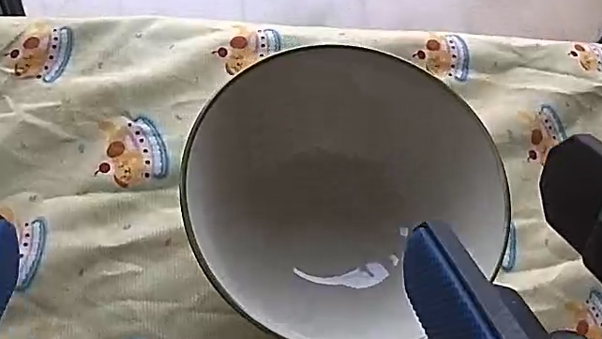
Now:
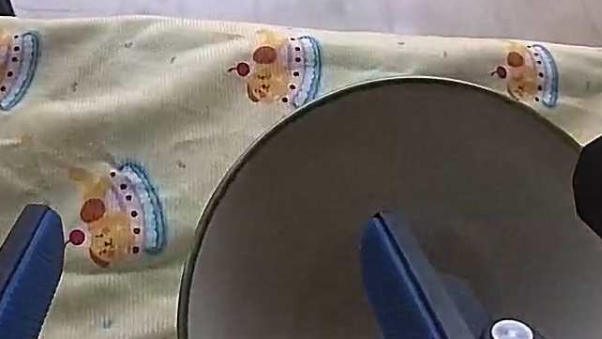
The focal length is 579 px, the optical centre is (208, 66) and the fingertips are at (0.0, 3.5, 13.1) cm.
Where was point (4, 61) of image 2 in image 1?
[46, 48]
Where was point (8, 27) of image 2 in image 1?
[48, 23]
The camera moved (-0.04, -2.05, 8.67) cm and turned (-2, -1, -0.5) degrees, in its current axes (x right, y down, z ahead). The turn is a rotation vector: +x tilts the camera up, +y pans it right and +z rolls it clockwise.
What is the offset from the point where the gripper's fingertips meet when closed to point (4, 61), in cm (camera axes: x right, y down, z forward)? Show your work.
Match in image 1: (46, 48)
Lens distortion: small
Without the rotation = (46, 48) rotated by (2, 1, 0.5) degrees = (57, 27)
Disparity in x = 57 - 4 = 53 px
Pixels from centre = 57 - 208 = -151 px
Depth = (focal length * move right - pixels from centre * move ahead) / disparity = (579 * (-0.04) - (-151) * 8.67) / 53 = (-23.16 - (-1309.17)) / 53 = 1286.01 / 53 = 24.3 cm
Right of the camera: about -9.0 cm
Down from the camera: about -0.2 cm
Offset = (right, down, depth) - fingertips = (-9.0, -0.2, 24.3) - (0.0, 3.5, 13.1) = (-9.0, -3.7, 11.2) cm
Between the fingers? no
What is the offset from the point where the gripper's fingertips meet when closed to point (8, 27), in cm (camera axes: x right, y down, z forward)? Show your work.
Match in image 1: (48, 23)
Lens distortion: small
Without the rotation = (48, 23) rotated by (2, 1, 0.5) degrees = (59, 2)
Disparity in x = 59 - 8 = 51 px
Pixels from centre = 59 - 208 = -149 px
Depth = (focal length * move right - pixels from centre * move ahead) / disparity = (579 * (-0.04) - (-149) * 8.67) / 51 = (-23.16 - (-1291.83)) / 51 = 1268.67 / 51 = 24.9 cm
Right of the camera: about -9.0 cm
Down from the camera: about -1.8 cm
Offset = (right, down, depth) - fingertips = (-9.0, -1.8, 24.9) - (0.0, 3.5, 13.1) = (-9.0, -5.3, 11.8) cm
Between the fingers? no
